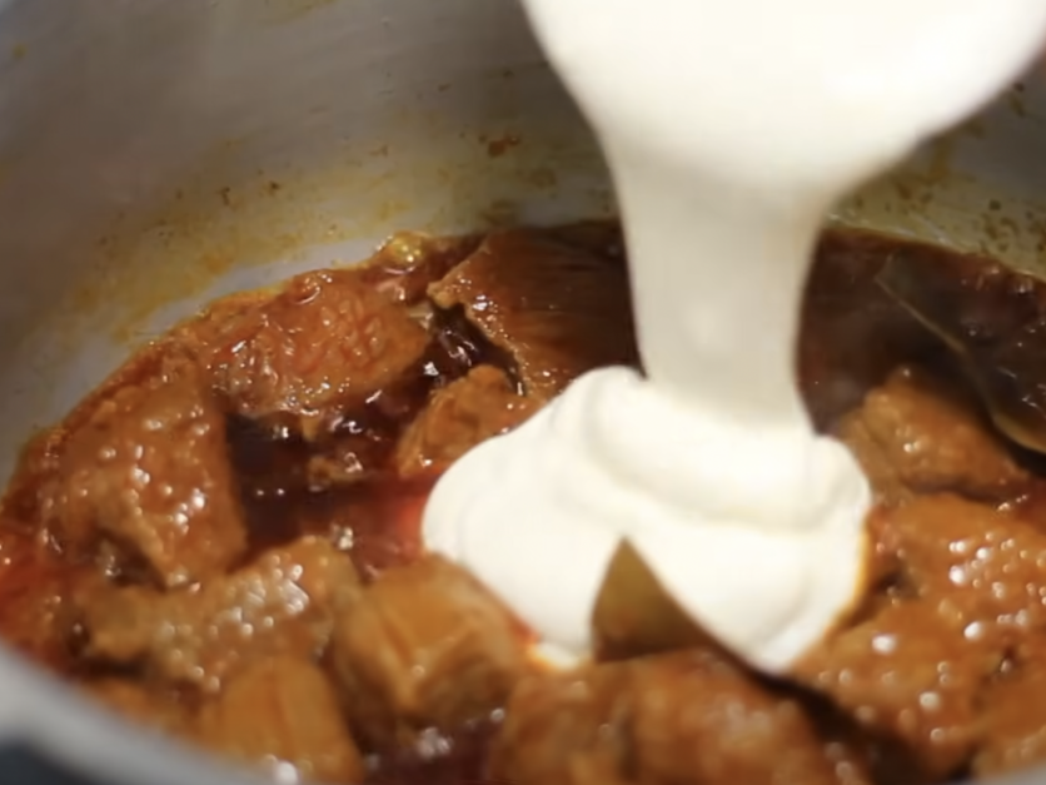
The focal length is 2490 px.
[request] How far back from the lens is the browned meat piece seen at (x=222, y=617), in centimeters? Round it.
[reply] 37
